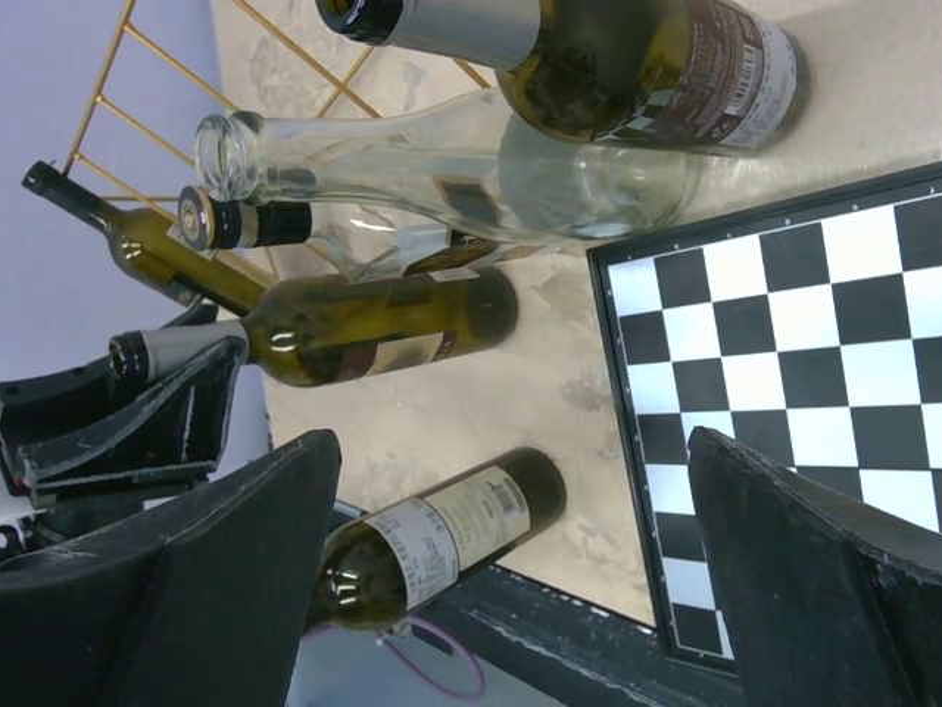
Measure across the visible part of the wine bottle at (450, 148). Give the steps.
Actual span ≈ 5.6 cm
Edges: (439, 222), (458, 98)
Span in pixels = sqrt((458 - 439)^2 + (222 - 98)^2) = 125 px
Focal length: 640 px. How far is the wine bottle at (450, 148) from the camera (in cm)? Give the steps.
Distance from the camera = focal length * actual span / span in pixels = 640 * 5.6 / 125 = 28.7 cm
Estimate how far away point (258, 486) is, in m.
0.12
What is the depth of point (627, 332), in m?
0.45
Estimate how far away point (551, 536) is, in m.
0.56
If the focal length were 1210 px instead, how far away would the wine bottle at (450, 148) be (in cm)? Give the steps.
Distance from the camera = focal length * actual span / span in pixels = 1210 * 5.6 / 125 = 54.2 cm
